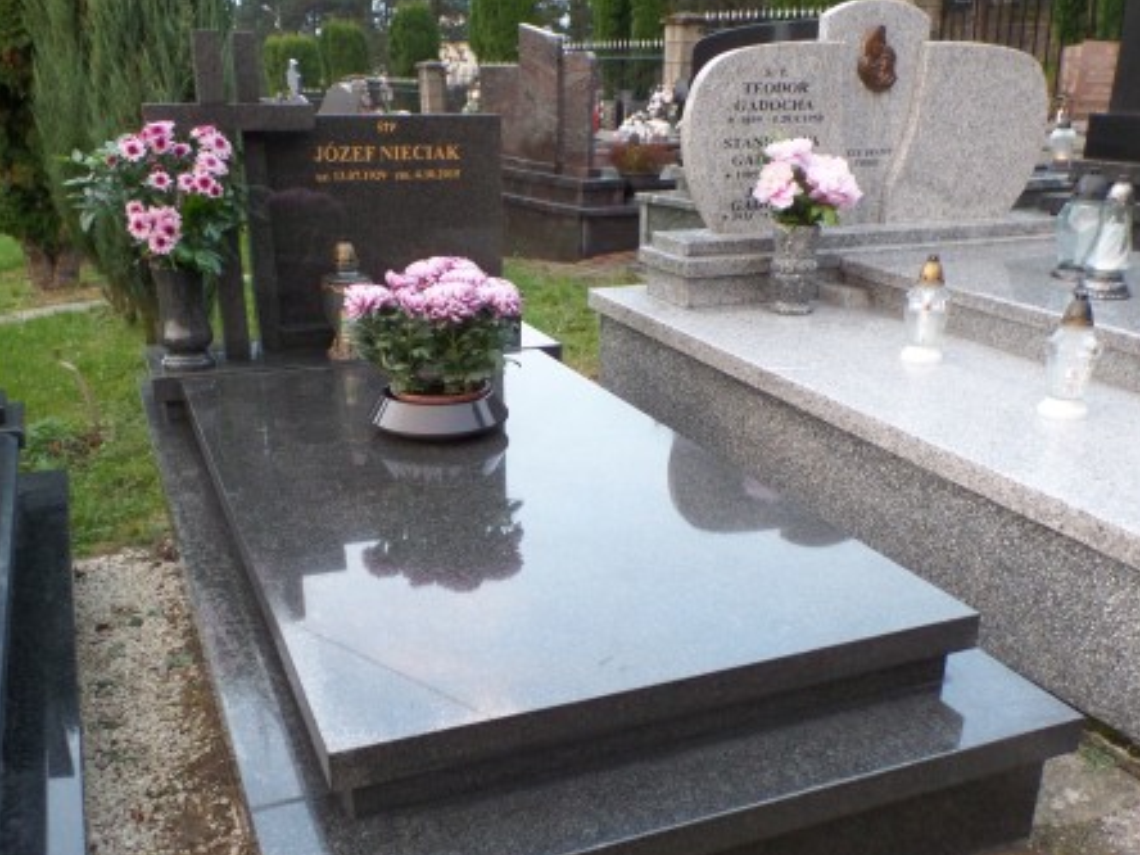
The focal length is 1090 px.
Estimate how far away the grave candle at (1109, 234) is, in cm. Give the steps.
Edges: (1114, 183), (1108, 300)
Physical size ≈ 34.0 cm
Size in pixels = sqrt((1114 - 1108)^2 + (300 - 183)^2) = 117 px
Depth = focal length * physical size / size in pixels = 1090 * 34.0 / 117 = 316.8 cm
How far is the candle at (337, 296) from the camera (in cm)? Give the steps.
Edges: (349, 241), (333, 359)
Physical size ≈ 31.0 cm
Size in pixels = sqrt((349 - 333)^2 + (359 - 241)^2) = 119 px
Depth = focal length * physical size / size in pixels = 1090 * 31.0 / 119 = 283.9 cm
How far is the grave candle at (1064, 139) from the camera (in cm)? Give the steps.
Edges: (1062, 100), (1062, 170)
Physical size ≈ 29.7 cm
Size in pixels = 170 - 100 = 70 px
Depth = focal length * physical size / size in pixels = 1090 * 29.7 / 70 = 462.5 cm
